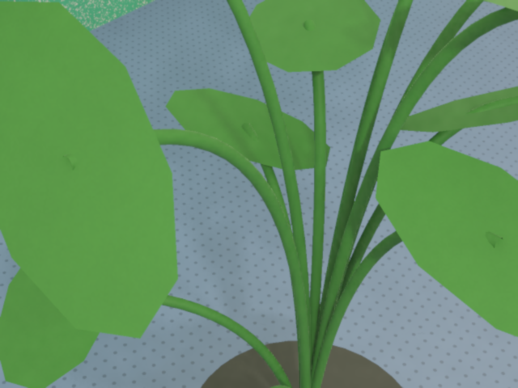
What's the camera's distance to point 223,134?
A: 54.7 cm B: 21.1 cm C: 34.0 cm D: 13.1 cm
C: 34.0 cm
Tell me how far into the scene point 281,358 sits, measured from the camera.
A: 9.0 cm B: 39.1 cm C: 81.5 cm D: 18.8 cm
B: 39.1 cm
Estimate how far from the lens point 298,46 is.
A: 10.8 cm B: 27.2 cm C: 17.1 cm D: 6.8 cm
B: 27.2 cm
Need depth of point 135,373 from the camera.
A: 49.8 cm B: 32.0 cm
A: 49.8 cm
